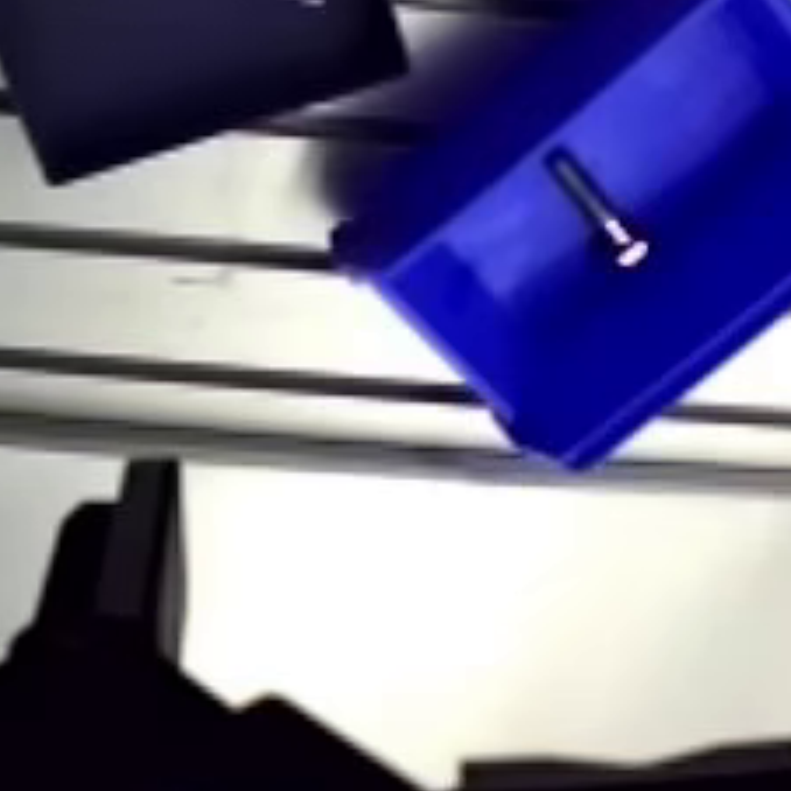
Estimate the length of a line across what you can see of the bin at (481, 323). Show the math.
Real size ≈ 12.3 cm
Edges: (511, 57), (750, 341)
Apparent size = √((750 − 511)² + (341 − 57)²) = 371 px
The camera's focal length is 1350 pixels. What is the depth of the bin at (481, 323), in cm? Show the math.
Depth = focal length × real size ÷ apparent size = 1350 × 12.3 ÷ 371 = 44.8 cm
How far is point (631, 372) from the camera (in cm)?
44.6
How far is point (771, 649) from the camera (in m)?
0.557
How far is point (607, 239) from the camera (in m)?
0.471
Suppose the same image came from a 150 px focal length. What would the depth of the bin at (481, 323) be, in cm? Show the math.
Depth = focal length × real size ÷ apparent size = 150 × 12.3 ÷ 371 = 5.0 cm
